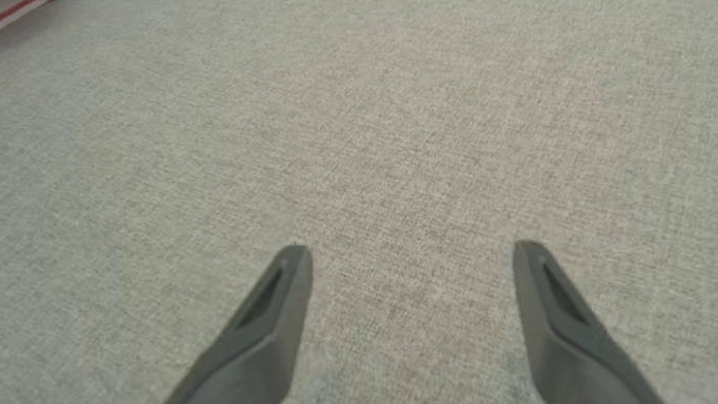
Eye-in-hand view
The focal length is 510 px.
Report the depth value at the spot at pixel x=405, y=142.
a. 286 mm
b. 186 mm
b
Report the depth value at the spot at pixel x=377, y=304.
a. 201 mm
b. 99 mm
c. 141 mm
c
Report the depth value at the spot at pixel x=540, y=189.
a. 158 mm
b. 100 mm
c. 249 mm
a
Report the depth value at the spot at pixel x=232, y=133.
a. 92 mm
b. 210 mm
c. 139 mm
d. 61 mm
b
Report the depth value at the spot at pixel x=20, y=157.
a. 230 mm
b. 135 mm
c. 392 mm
a
